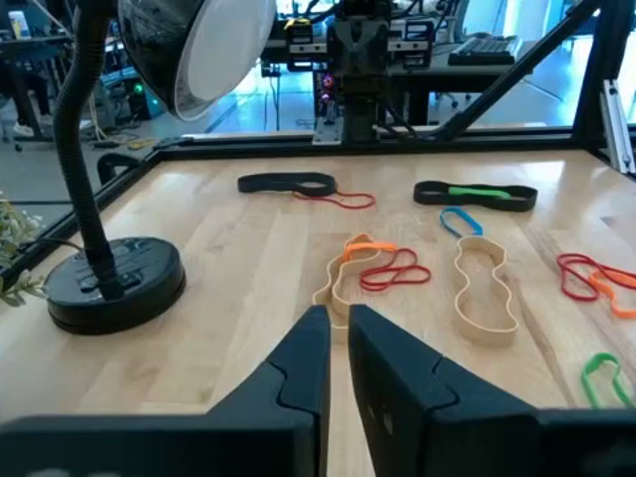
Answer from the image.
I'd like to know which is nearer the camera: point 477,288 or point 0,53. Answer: point 477,288
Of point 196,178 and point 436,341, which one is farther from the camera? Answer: point 196,178
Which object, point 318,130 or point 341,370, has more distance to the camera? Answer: point 318,130
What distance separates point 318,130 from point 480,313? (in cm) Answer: 53.3 cm
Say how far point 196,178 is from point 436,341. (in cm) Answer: 48.0 cm
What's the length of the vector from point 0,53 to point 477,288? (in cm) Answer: 466.3 cm
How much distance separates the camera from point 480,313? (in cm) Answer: 36.0 cm
